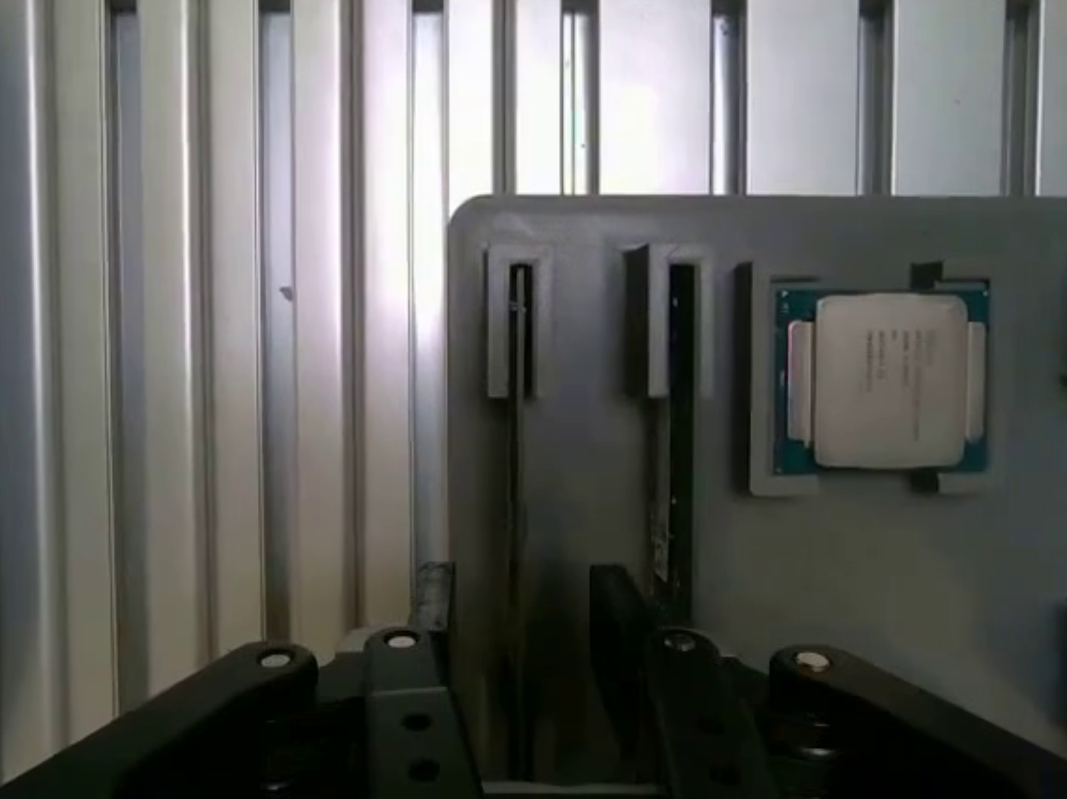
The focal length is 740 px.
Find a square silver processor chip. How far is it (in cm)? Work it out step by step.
Position in the image: (891, 350)
Edge pixels: (891, 294), (891, 468)
Apparent size = 468 - 294 = 174 px
Physical size ~ 4.2 cm
Distance from the camera = focal length * physical size / apparent size = 740 * 4.2 / 174 = 17.9 cm
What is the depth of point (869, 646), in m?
0.19
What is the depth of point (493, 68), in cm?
19.4
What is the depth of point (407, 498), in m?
0.20
